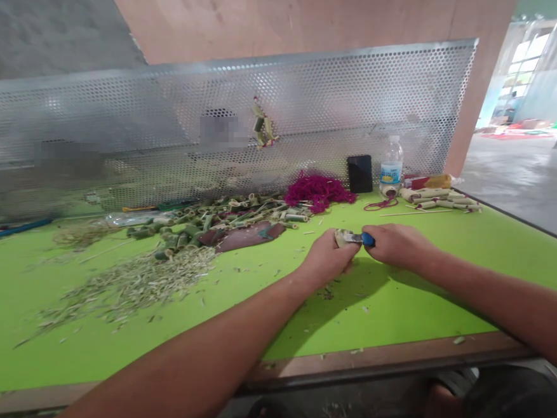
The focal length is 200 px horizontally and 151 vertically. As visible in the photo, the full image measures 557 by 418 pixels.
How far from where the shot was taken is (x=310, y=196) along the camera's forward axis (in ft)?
2.075

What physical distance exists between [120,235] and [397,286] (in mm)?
812

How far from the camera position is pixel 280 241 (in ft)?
1.629

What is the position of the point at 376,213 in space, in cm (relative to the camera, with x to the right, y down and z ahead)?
(28.0, 1.8, 52.7)

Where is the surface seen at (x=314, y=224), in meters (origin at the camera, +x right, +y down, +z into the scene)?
(0.099, 0.056, 0.543)

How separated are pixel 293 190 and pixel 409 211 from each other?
0.359 metres

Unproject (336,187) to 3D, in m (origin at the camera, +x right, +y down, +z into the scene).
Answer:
(0.189, -0.092, 0.625)

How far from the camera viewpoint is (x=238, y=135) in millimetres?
1324

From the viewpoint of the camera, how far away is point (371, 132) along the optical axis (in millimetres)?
576

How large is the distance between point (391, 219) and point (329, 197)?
223 mm

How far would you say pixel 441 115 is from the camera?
1.657 feet

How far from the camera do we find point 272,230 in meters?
0.529

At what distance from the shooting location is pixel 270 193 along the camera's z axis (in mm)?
772

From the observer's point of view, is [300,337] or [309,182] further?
[309,182]

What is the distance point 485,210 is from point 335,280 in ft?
1.545

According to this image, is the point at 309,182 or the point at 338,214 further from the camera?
the point at 309,182

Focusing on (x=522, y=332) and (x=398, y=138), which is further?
(x=398, y=138)

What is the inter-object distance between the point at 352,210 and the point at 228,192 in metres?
0.490

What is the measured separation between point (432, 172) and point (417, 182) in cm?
10.4

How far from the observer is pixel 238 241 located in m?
0.537

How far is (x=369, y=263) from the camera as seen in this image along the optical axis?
361 mm
